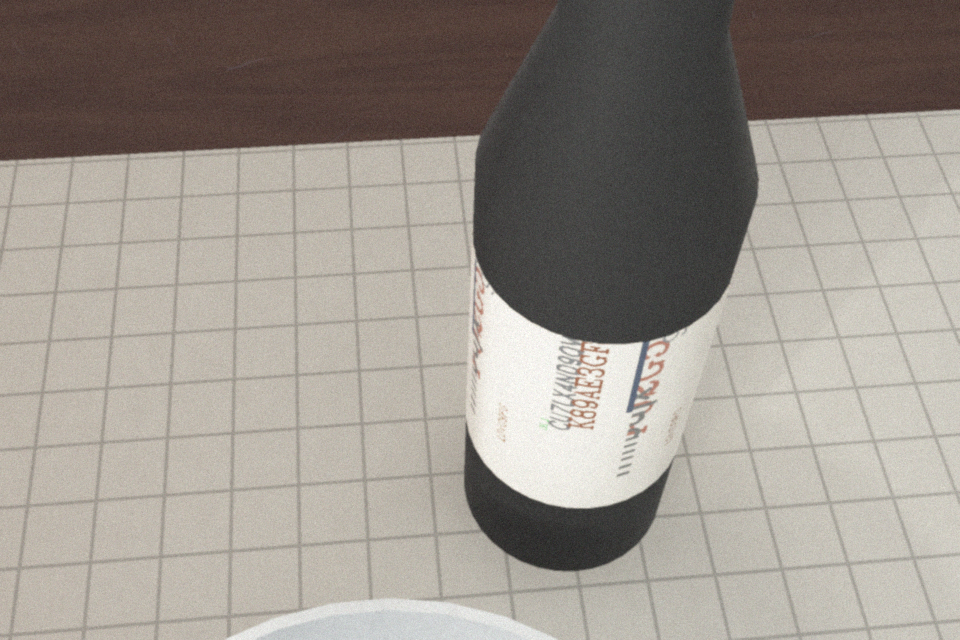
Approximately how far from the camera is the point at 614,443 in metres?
0.290

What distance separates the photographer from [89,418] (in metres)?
0.374

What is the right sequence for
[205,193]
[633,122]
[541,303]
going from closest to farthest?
[633,122]
[541,303]
[205,193]

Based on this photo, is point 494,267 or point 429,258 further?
point 429,258

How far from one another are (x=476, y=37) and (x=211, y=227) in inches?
13.72

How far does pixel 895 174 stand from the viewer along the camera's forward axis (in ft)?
1.459

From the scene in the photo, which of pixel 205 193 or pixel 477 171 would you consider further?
pixel 205 193

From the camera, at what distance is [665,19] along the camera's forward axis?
203 millimetres

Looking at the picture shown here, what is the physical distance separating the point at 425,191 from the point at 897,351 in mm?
171

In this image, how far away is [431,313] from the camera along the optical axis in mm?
401

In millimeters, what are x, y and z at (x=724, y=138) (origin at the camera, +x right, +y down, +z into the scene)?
(46, -34, 228)

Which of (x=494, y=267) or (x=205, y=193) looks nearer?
(x=494, y=267)

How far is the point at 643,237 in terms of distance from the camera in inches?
9.11

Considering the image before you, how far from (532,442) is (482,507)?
0.181 feet

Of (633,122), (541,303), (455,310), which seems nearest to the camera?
(633,122)

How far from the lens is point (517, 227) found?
0.240m

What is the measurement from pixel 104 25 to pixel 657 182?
0.548m

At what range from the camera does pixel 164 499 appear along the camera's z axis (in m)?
0.358

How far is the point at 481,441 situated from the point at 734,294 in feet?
0.435

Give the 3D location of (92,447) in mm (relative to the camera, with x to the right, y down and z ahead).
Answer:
(-119, 39, 368)

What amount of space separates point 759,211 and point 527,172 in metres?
0.219

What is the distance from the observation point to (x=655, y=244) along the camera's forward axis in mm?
233

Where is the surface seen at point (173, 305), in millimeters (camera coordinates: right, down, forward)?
(-102, -5, 400)
